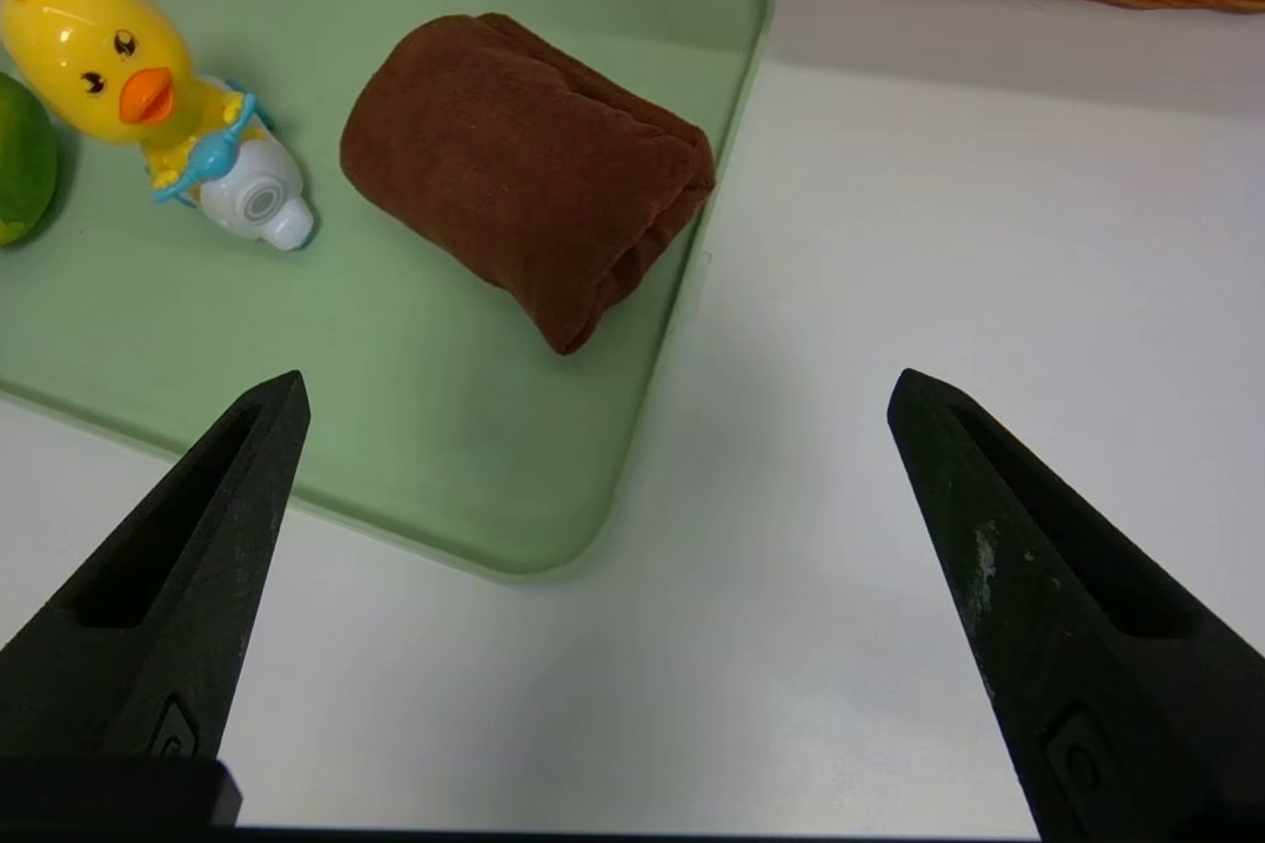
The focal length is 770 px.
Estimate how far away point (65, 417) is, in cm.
34.0
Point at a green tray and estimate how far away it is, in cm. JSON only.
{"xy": [119, 321], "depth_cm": 34.8}
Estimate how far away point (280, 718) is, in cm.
29.4
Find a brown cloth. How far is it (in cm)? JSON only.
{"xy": [542, 172], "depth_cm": 24.4}
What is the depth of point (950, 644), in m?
0.245
